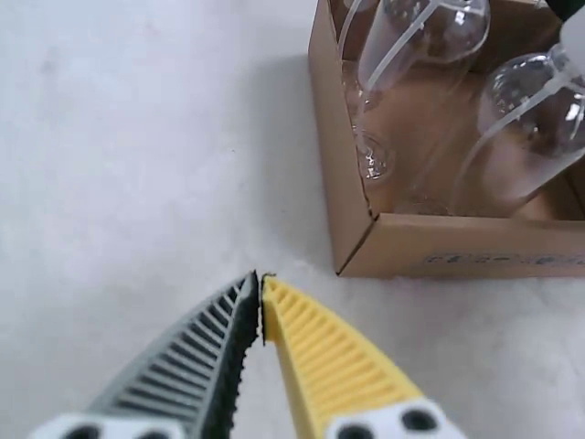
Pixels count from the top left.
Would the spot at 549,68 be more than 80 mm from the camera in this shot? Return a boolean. True
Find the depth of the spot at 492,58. Around 281 mm.
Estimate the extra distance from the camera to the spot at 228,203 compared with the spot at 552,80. Around 80 mm.
